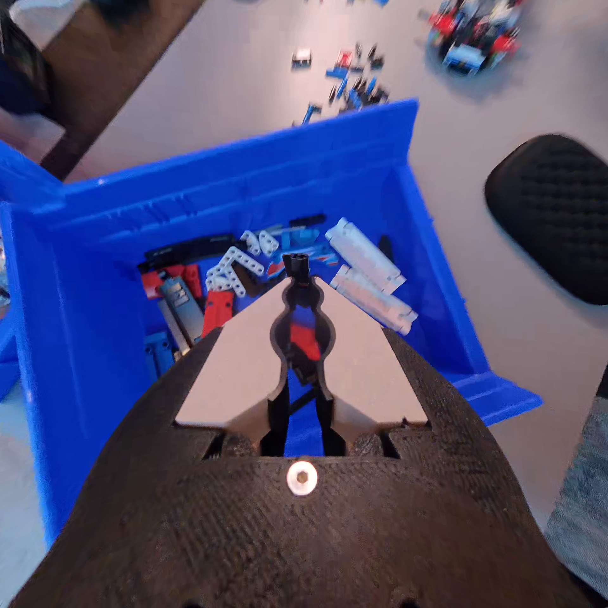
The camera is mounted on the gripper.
<question>Estimate the distance between the camera and the point at (100, 155).</question>
<answer>27.3 centimeters</answer>
<question>Estimate the distance between the camera and the point at (307, 323).</question>
<answer>24.9 centimeters</answer>
<question>Estimate the distance between the camera and the point at (407, 204).</question>
<answer>22.5 centimeters</answer>
